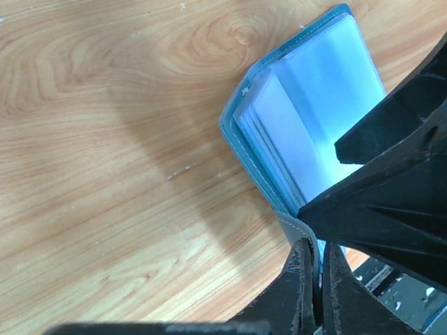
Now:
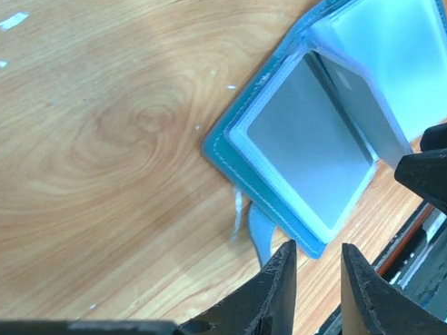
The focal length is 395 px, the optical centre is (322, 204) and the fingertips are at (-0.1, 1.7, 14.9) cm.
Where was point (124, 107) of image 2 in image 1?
[227, 22]
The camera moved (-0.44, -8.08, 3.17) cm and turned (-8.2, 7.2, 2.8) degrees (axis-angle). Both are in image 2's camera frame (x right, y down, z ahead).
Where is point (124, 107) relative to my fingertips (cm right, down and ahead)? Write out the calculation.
Same point in image 1: (227, 22)
Lens distortion: small
With the camera's turn undone = (227, 22) rotated by (8.2, -7.2, -2.8) degrees = (150, -55)
Disparity in y = -55 − 107 = -162 px
Pixels from centre = -55 − 204 = -259 px
Depth = (focal length × move down − pixels from centre × move ahead) ÷ disparity = (395 × (-8.08) − (-259) × 3.17) ÷ (-162) = (-3191.6 − (-821.03)) ÷ (-162) = -2370.57 ÷ (-162) = 14.6 cm
Right of the camera = (x − centre x) × depth ÷ focal length = (124 − 322) × 14.6 ÷ 395 = -7.3 cm
Down from the camera = (y − centre y) × depth ÷ focal length = (107 − 204) × 14.6 ÷ 395 = -3.6 cm
Offset = (right, down, depth) − fingertips = (-7.3, -3.6, 14.6) − (-0.1, 1.7, 14.9) = (-7.2, -5.3, -0.3) cm
Would closing now pinch that exact spot? no
